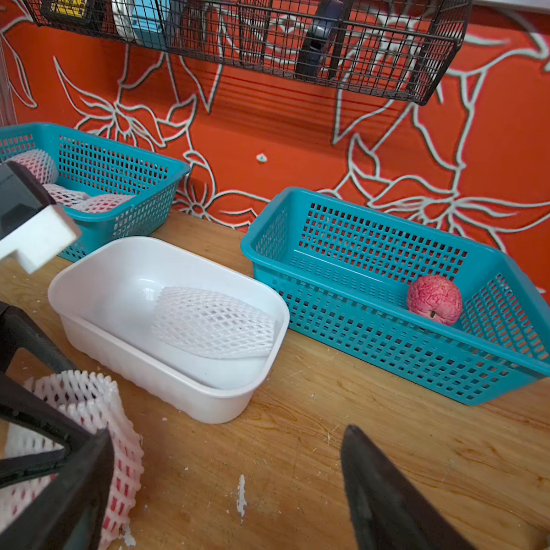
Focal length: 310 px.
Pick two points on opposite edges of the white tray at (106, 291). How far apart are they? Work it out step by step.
True span ≈ 16.6 cm
Edges: (129, 379), (201, 257)
Apparent span = sqrt((201 - 129)^2 + (379 - 257)^2) = 142 px
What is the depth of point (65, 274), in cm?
34.3
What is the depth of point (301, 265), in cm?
56.0
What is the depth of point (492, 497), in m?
0.29
